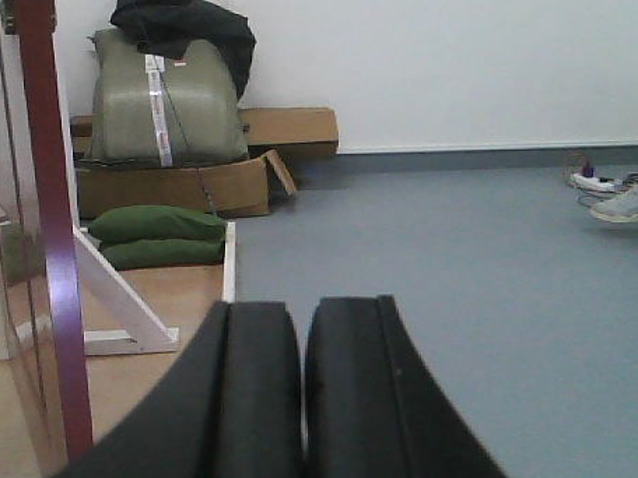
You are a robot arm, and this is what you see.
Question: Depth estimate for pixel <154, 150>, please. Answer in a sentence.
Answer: It's 260 cm away.

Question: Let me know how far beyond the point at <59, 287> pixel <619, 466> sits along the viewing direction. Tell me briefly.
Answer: 55 cm farther.

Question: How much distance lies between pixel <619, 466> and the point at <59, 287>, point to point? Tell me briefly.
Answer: About 118 cm.

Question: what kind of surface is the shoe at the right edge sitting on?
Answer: plain grey-blue floor

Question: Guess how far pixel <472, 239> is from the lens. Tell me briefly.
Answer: Maybe 259 cm.

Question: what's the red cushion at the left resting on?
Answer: no red one, the cushions there are green

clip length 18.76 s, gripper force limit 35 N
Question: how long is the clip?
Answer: The clip is 18.76 s long.

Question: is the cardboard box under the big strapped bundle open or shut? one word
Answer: open

